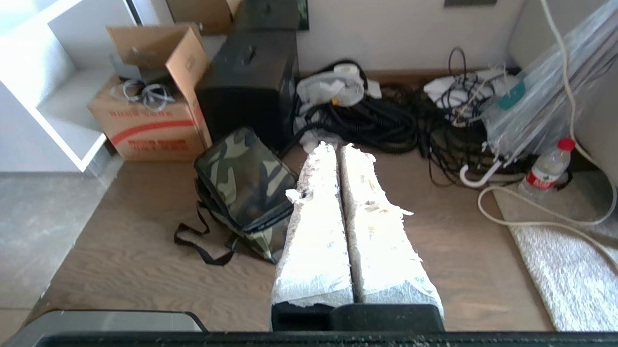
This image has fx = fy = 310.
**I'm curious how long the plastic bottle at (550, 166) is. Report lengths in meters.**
0.194m

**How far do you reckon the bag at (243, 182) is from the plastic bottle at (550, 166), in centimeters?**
76.5cm

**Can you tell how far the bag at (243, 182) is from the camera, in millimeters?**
757mm

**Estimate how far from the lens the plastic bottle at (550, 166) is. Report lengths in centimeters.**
77.5cm

